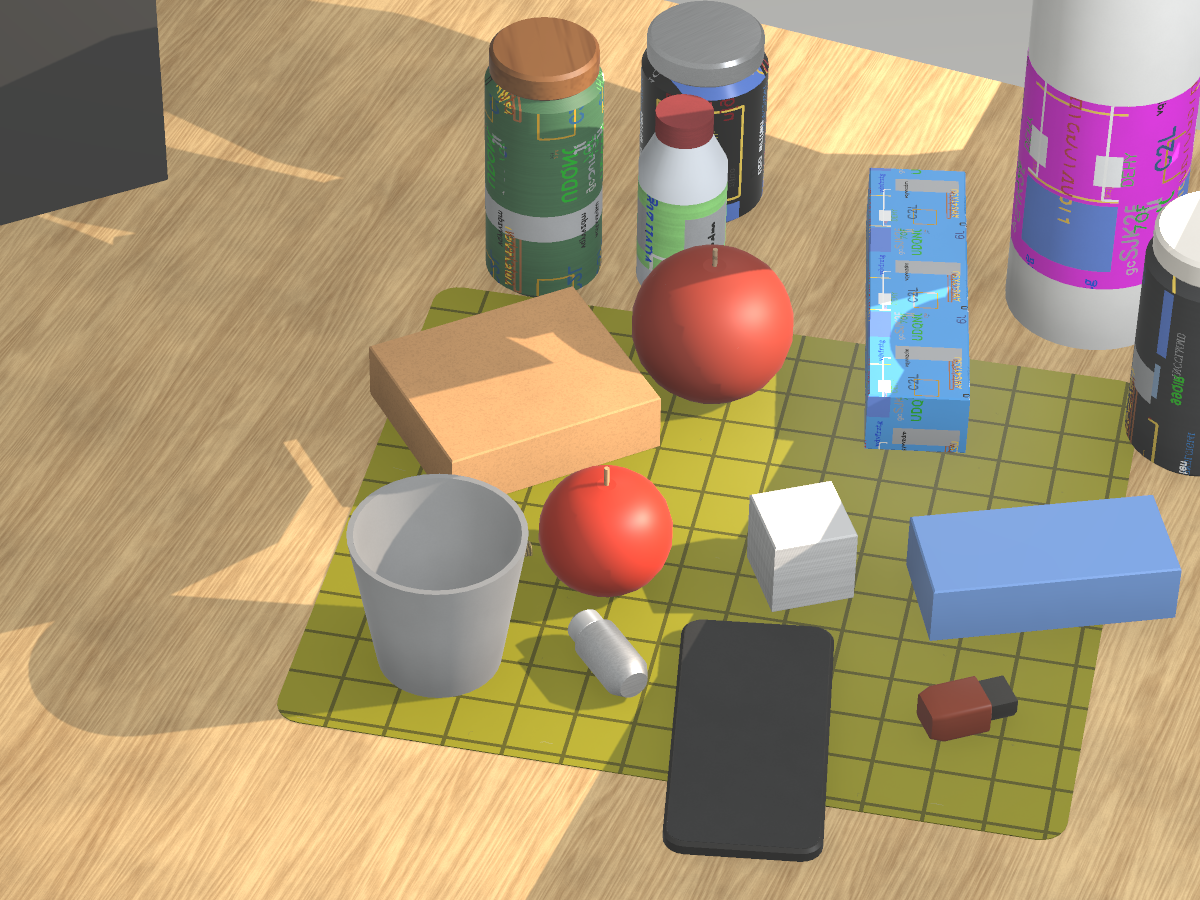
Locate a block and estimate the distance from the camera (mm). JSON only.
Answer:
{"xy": [1042, 567], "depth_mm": 2002}

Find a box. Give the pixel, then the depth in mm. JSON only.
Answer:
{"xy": [916, 311], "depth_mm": 2143}

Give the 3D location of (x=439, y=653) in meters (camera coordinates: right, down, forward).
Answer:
(-0.074, 0.094, 1.949)

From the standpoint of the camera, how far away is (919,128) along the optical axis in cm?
232.5

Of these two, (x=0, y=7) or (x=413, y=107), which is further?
(x=413, y=107)

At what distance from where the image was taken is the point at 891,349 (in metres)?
2.120

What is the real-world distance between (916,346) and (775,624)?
19.4 cm

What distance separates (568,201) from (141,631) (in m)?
0.331

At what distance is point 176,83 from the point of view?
2.348 meters

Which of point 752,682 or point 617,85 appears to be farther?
point 617,85

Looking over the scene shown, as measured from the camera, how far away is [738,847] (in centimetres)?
189.4

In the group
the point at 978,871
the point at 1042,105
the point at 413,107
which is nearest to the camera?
the point at 978,871

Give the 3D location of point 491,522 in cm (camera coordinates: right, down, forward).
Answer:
(-5.1, 3.4, 197.9)

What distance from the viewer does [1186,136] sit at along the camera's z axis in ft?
6.932

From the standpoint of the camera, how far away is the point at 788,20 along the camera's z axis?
140.61 inches

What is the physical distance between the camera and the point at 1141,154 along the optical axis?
2.099 m

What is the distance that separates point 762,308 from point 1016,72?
4.807 feet

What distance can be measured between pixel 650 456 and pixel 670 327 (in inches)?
2.62

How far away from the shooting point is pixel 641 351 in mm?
2117
